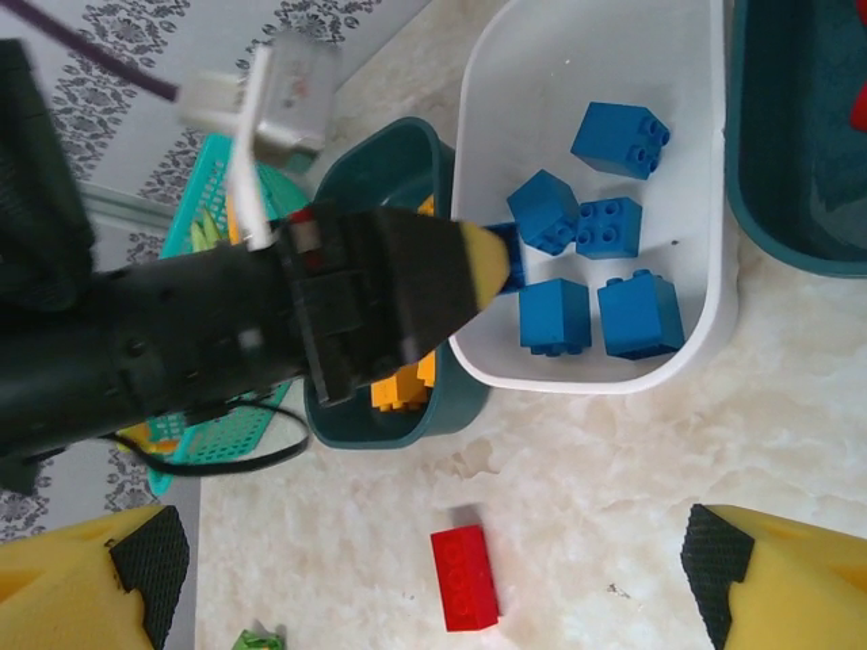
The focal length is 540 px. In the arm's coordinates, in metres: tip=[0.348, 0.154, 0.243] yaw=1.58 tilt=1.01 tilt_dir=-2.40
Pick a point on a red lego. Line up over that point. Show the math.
Red lego: at (465, 580)
Spot straight below the gripper: (796, 481)
Gap right in the picture ≈ -0.193 m
Gap up in the picture ≈ -0.067 m
Picture right, in the arm's axes = (cos(yaw), sin(yaw)) = (cos(1.58), sin(1.58)) = (-0.009, 1.000)
Picture up, in the arm's axes = (-sin(yaw), cos(yaw)) = (-1.000, -0.009)
Move = gap right × picture right + gap up × picture up = -0.193 × (-0.009, 1.000) + (-0.067) × (-1.000, -0.009) = (0.069, -0.192) m
Target = tip + move = (0.348, 0.154) + (0.069, -0.192) = (0.417, -0.038) m
Length of the move = √(0.069² + (-0.192)²) = 0.204 m
Lined up already (within 0.02 m)? 0.204 ≥ 0.02, so no
